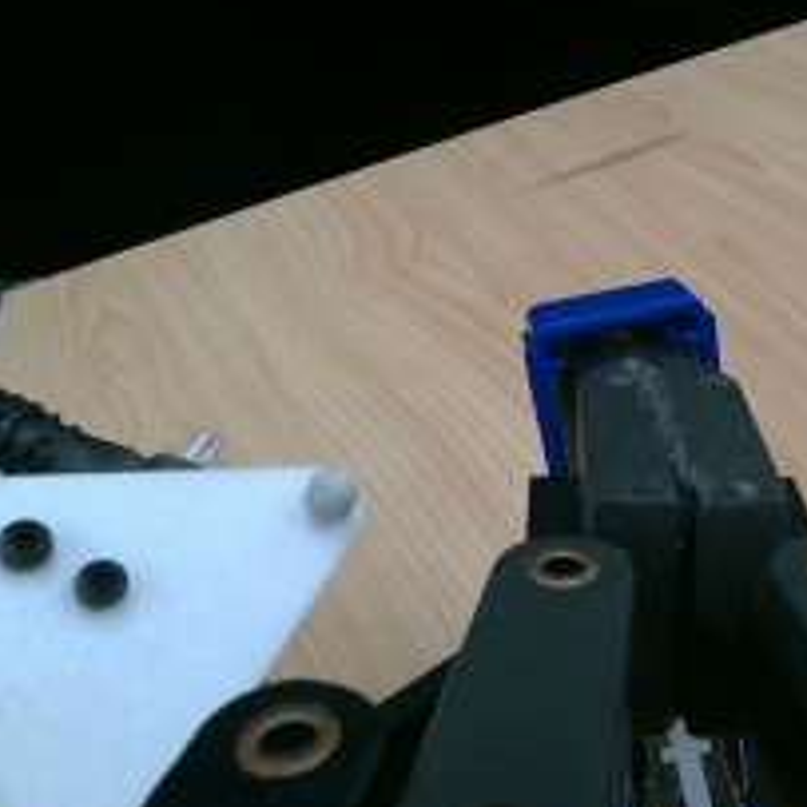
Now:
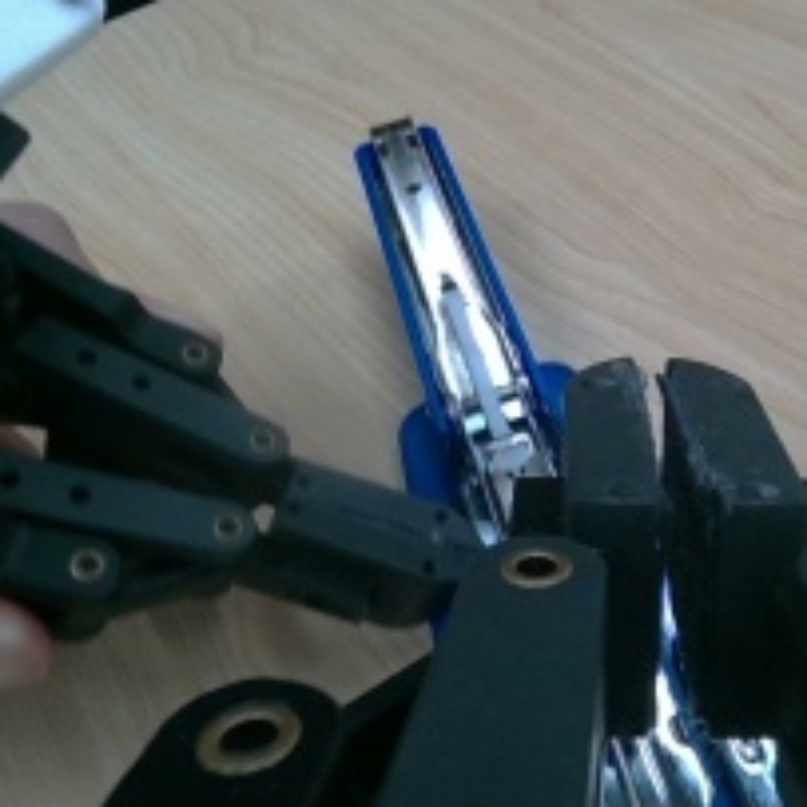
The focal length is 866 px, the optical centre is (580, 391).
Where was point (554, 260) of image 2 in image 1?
hidden
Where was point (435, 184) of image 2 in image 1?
hidden
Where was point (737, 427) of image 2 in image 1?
on the gripper
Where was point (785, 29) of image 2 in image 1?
out of view
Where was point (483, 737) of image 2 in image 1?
on the gripper
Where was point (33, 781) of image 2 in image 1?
out of view
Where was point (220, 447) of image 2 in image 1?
out of view
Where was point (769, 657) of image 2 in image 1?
on the gripper
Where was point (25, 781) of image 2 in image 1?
out of view
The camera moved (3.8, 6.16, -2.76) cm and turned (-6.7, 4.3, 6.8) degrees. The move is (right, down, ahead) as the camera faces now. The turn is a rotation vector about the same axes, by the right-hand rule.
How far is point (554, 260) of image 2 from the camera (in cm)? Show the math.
Match in image 1: hidden, so can't triangulate
Estimated depth ~ 26.4 cm
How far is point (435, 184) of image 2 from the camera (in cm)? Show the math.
Match in image 1: hidden, so can't triangulate
Estimated depth ~ 23.6 cm
